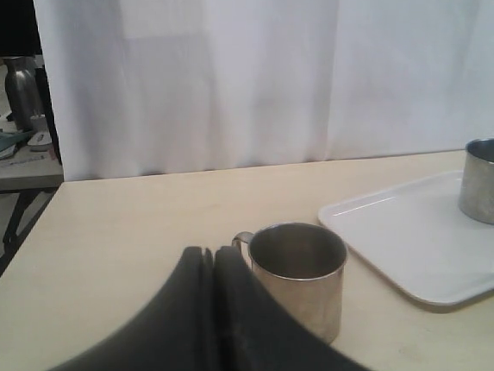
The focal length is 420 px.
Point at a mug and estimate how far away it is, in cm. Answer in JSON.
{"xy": [478, 183], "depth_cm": 48.9}
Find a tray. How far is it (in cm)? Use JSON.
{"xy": [409, 229], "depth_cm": 49.9}
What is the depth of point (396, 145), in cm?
67.6
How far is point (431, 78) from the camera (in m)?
0.622
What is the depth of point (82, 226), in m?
0.568
